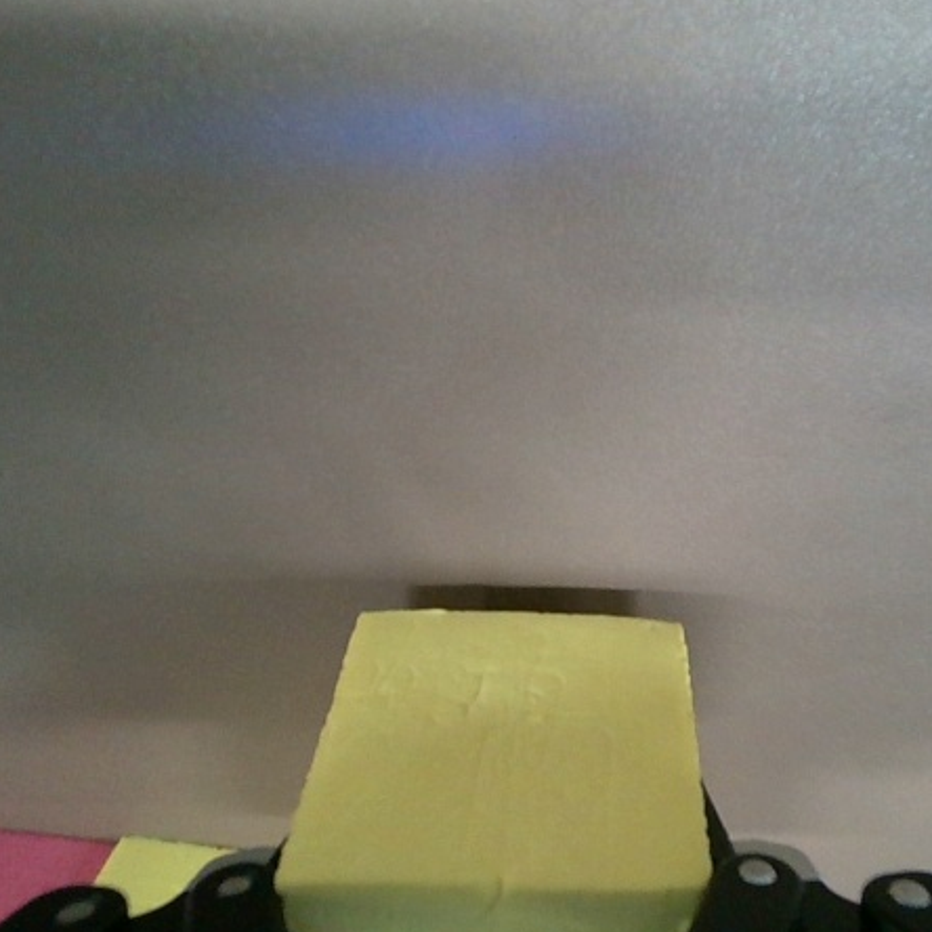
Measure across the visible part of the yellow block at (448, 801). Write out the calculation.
Actual span: about 5.7 cm
Opposite edges: (301, 801), (702, 801)
Span in the image = 702 - 301 = 401 px
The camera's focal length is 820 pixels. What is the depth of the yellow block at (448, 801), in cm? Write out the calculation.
Depth = focal length * actual span / span in the image = 820 * 5.7 / 401 = 11.7 cm
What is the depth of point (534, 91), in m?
0.127
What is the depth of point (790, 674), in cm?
17.9
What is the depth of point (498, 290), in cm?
14.1
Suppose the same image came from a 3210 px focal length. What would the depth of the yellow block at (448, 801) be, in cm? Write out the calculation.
Depth = focal length * actual span / span in the image = 3210 * 5.7 / 401 = 45.6 cm
